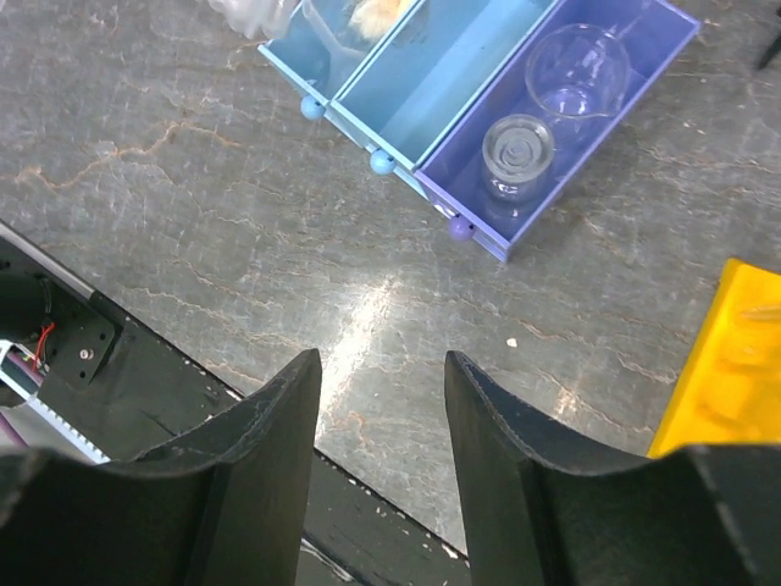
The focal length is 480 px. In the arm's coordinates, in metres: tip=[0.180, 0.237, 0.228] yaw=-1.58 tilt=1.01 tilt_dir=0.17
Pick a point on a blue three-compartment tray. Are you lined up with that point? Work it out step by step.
Blue three-compartment tray: at (416, 97)
Going straight down, the gripper lands at: (464, 356)
Offset right in the picture ≈ -0.032 m
Offset up in the picture ≈ 0.203 m
Picture right, in the arm's axes = (cos(yaw), sin(yaw)) = (cos(-1.58), sin(-1.58)) = (-0.009, -1.000)
Picture up, in the arm's axes = (-sin(yaw), cos(yaw)) = (1.000, -0.009)
Move = offset right × picture right + offset up × picture up = -0.032 × (-0.009, -1.000) + 0.203 × (1.000, -0.009) = (0.203, 0.030) m
New position = tip + move = (0.180, 0.237) + (0.203, 0.030) = (0.383, 0.267) m
Length of the move = √(0.203² + 0.030²) = 0.205 m
Lined up (within 0.02 m)? 0.205 ≥ 0.02, so no
